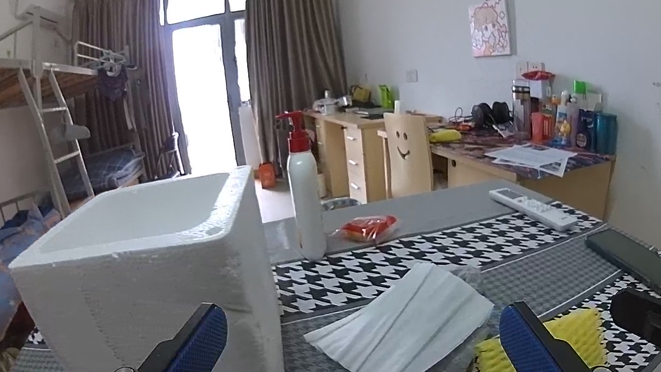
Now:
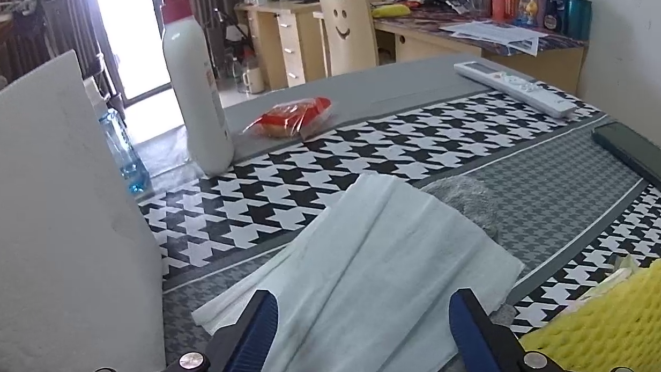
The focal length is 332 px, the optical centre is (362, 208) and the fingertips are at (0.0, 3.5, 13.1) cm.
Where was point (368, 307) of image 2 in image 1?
[415, 323]
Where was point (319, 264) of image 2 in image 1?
[392, 306]
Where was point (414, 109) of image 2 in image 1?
[455, 228]
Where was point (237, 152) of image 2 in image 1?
[329, 247]
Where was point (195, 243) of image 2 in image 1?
[302, 299]
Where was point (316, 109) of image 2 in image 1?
[386, 224]
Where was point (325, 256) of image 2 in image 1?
[395, 302]
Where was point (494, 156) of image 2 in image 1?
[505, 260]
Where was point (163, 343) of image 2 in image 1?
[282, 351]
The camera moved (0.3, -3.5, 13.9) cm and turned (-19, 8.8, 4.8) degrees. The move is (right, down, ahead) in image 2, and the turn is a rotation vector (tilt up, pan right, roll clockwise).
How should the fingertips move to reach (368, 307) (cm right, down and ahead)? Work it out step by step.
In image 1: (415, 323)
Lens distortion: too large to triangulate
Depth by eye ≈ 12.4 cm
Right of the camera = (x − centre x) × depth / focal length = (368 − 362) × 12.4 / 332 = 0.2 cm
Down from the camera = (y − centre y) × depth / focal length = (307 − 208) × 12.4 / 332 = 3.7 cm
From the fingertips = (right, down, depth) − fingertips = (0.2, 3.7, 12.4) − (0.0, 3.5, 13.1) = (0.2, 0.2, -0.7) cm
Would the fingertips close on that exact spot? yes
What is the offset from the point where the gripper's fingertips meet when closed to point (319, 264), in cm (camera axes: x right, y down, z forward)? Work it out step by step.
In image 1: (392, 306)
Lens distortion: small
Without the rotation = (392, 306) rotated by (19, -8.8, -4.8) degrees = (344, 192)
Shift in y = 192 − 264 = -72 px
Pixels from centre = 192 − 208 = -16 px
Depth = (focal length × move down − pixels from centre × move ahead) / shift = (332 × (-3.5) − (-16) × 13.9) / (-72) = (-1162 − (-222.4)) / (-72) = -939.6 / (-72) = 13.1 cm
Right of the camera = (x − centre x) × depth / focal length = (319 − 362) × 13.1 / 332 = -1.7 cm
Down from the camera = (y − centre y) × depth / focal length = (264 − 208) × 13.1 / 332 = 2.2 cm
From the fingertips = (right, down, depth) − fingertips = (-1.7, 2.2, 13.1) − (0.0, 3.5, 13.1) = (-1.7, -1.3, 0.0) cm
Would the fingertips close on that exact spot? maybe
